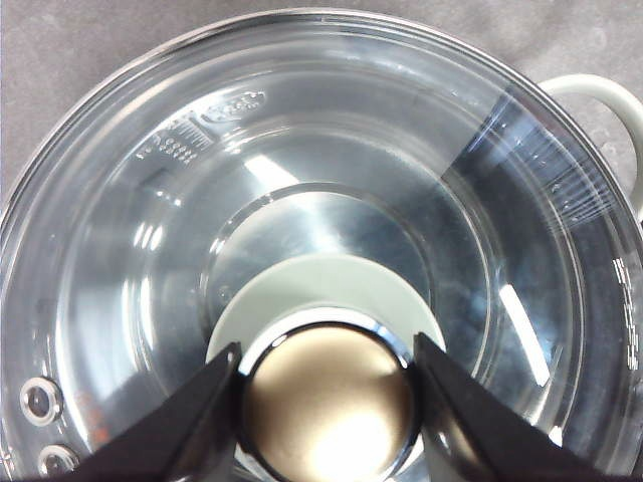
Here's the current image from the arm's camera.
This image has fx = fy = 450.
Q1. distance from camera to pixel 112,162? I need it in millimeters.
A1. Approximately 170 mm.

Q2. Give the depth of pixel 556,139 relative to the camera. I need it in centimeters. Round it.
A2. Approximately 17 cm.

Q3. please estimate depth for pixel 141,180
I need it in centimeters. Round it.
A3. Approximately 18 cm.

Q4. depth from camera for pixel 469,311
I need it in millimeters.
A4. Approximately 242 mm.

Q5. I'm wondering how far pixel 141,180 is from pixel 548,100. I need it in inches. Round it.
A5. Approximately 6 in.

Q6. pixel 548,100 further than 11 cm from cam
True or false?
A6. True.

